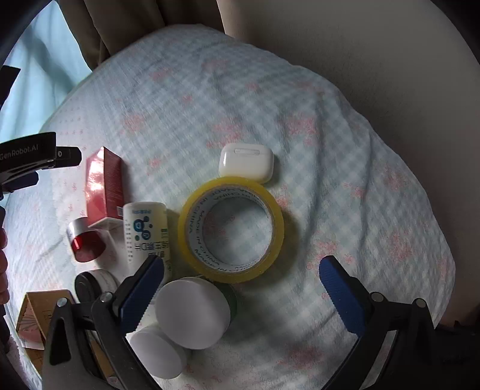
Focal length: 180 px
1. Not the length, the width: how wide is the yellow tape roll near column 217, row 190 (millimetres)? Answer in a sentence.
To fit around the yellow tape roll near column 217, row 190, the fingers should spread 96 mm.
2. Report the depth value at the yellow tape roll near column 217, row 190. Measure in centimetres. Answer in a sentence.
From the viewpoint of this photo, the yellow tape roll near column 217, row 190 is 17.1 cm away.
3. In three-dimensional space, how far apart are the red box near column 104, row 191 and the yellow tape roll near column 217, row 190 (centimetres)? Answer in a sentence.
Going straight from the red box near column 104, row 191 to the yellow tape roll near column 217, row 190 covers 14.3 cm.
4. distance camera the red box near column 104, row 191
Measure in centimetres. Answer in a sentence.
The red box near column 104, row 191 has a depth from the camera of 17.8 cm.
